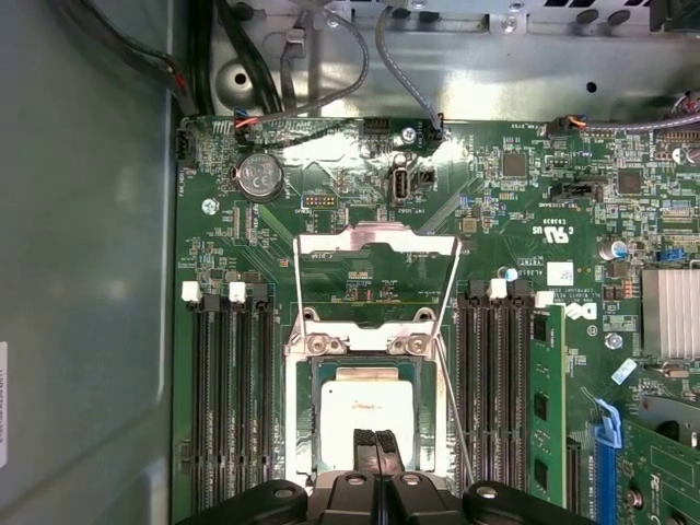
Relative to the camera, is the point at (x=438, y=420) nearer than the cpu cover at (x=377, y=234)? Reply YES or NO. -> NO
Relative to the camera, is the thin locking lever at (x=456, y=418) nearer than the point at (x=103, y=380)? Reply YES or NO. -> NO
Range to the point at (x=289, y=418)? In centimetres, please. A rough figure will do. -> 20
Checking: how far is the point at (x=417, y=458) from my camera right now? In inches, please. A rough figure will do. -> 8
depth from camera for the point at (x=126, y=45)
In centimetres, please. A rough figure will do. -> 14
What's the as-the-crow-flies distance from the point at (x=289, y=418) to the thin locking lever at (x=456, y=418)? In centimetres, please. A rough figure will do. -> 8
